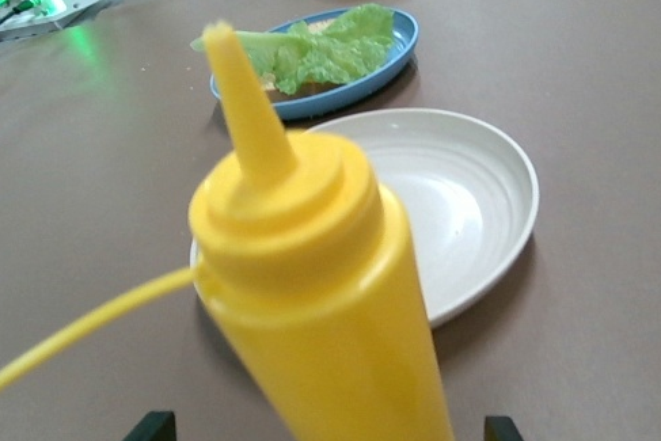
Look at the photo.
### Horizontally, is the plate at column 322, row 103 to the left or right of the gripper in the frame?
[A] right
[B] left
B

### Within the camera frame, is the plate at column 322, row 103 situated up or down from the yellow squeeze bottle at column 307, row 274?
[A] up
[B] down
A

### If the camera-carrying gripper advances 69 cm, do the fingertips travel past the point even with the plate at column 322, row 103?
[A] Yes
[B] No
A

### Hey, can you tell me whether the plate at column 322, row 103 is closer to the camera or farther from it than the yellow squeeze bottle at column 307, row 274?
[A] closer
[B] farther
B

